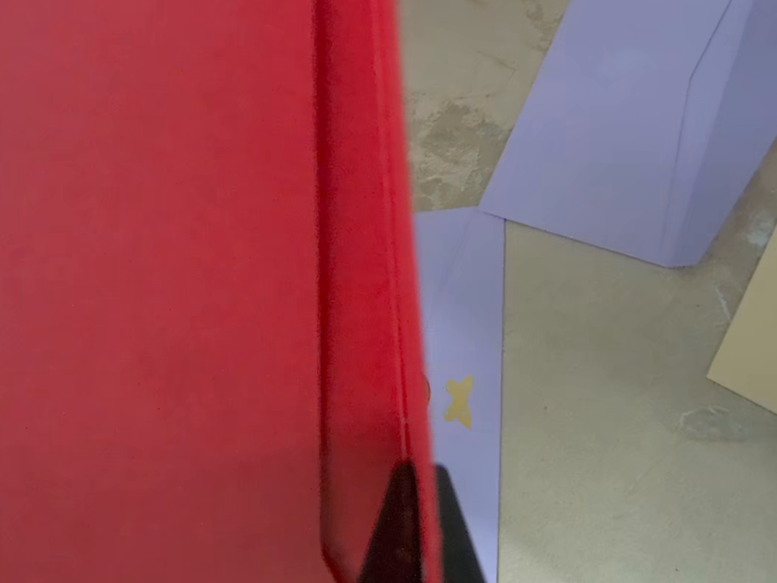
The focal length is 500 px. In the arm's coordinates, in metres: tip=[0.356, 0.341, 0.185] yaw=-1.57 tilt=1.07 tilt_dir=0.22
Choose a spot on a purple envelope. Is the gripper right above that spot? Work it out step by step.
Purple envelope: at (696, 36)
Spot straight below the gripper: (551, 540)
Error right in the image ~ 0.124 m
Error up in the image ~ 0.249 m
Image right, in the arm's axes = (cos(yaw), sin(yaw)) = (cos(-1.57), sin(-1.57)) = (0.001, -1.000)
Image up, in the arm's axes = (-sin(yaw), cos(yaw)) = (1.000, 0.001)
Move = error right * image right + error up * image up = 0.124 * (0.001, -1.000) + 0.249 * (1.000, 0.001) = (0.249, -0.124) m
Target = tip + move = (0.356, 0.341) + (0.249, -0.124) = (0.605, 0.217) m
Distance to move = sqrt(0.249**2 + (-0.124)**2) = 0.278 m
Lined up (within 0.02 m)? 0.278 >= 0.02, so no
